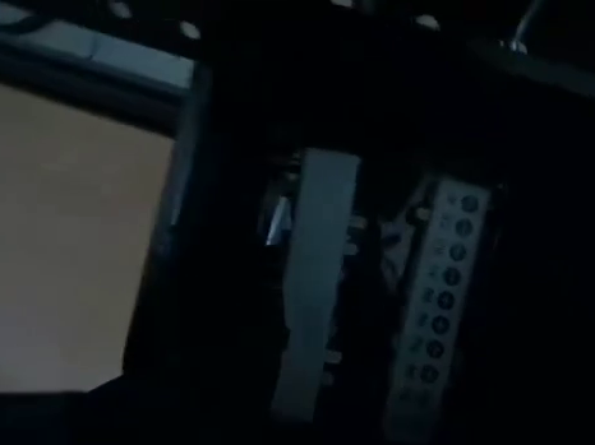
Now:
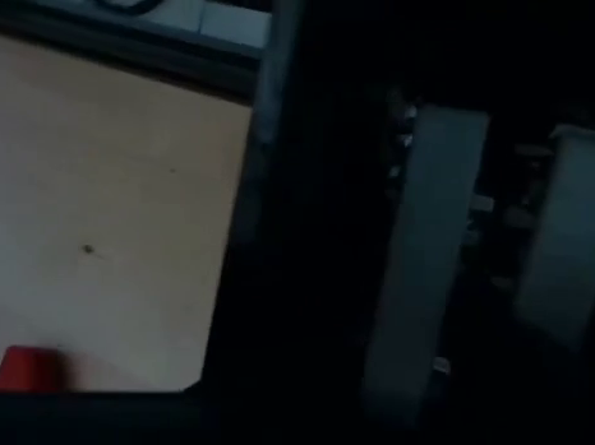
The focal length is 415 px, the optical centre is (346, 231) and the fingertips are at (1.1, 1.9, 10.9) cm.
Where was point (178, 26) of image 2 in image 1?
[65, 50]
